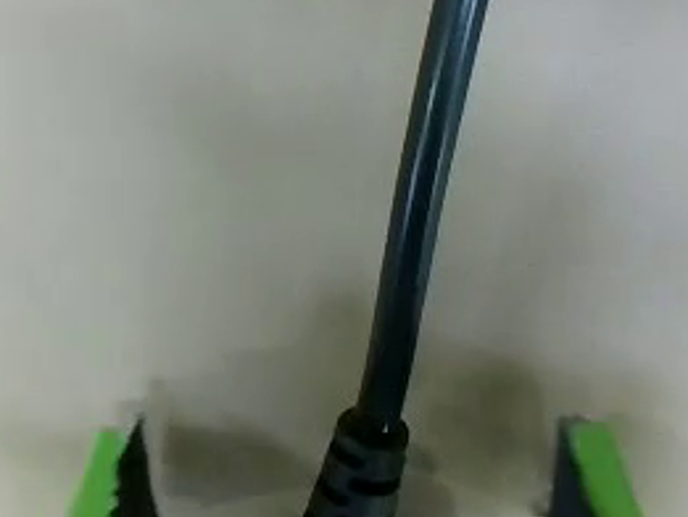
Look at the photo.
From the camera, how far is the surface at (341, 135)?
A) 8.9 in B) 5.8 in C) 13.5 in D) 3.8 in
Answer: B)
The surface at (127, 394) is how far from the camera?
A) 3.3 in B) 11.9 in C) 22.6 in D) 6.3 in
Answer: D)
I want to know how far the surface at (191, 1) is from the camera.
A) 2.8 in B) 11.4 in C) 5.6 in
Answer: C)
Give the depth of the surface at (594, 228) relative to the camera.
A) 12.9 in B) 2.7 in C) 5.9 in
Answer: C)
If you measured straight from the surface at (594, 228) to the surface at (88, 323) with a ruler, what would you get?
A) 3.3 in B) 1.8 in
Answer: A)
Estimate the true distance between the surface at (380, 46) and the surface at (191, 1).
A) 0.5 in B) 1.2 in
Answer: B)
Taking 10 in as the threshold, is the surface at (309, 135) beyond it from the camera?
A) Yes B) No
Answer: B)
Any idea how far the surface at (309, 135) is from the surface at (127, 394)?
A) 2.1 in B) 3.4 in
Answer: A)
